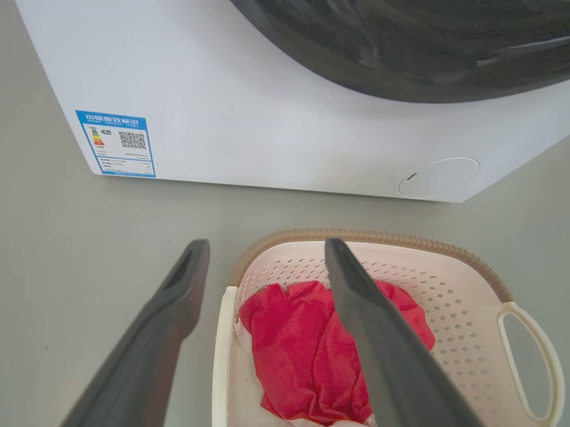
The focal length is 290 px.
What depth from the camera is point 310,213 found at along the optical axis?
48.7cm

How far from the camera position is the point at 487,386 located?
1.042 ft

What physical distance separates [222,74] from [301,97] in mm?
81

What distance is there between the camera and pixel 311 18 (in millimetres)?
202

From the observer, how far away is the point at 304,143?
1.179 feet

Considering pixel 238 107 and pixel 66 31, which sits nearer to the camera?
pixel 66 31

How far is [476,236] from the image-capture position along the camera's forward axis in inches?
21.62

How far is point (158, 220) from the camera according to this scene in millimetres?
422

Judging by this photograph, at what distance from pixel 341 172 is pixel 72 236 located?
15.42 inches

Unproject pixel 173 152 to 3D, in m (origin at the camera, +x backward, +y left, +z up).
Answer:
(-0.352, 0.141, 0.076)

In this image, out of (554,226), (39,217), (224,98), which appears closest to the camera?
(224,98)

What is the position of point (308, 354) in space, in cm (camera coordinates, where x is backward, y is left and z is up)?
(-35.2, -2.7, -17.1)

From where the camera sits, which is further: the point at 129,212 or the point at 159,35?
the point at 129,212

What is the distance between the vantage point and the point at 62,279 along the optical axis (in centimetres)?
35.6

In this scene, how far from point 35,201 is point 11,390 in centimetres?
24.3

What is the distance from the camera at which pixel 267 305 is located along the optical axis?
1.201ft

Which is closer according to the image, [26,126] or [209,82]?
[209,82]

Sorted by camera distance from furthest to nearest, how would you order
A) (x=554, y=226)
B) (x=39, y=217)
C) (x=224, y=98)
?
(x=554, y=226) > (x=39, y=217) > (x=224, y=98)

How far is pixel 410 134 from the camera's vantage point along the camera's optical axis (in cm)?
36.0

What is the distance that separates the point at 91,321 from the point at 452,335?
44.3cm

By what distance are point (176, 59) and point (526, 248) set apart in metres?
0.677

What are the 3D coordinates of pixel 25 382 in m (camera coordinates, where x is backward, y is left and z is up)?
(-0.296, 0.287, -0.188)

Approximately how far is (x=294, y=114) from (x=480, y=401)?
37.4 cm
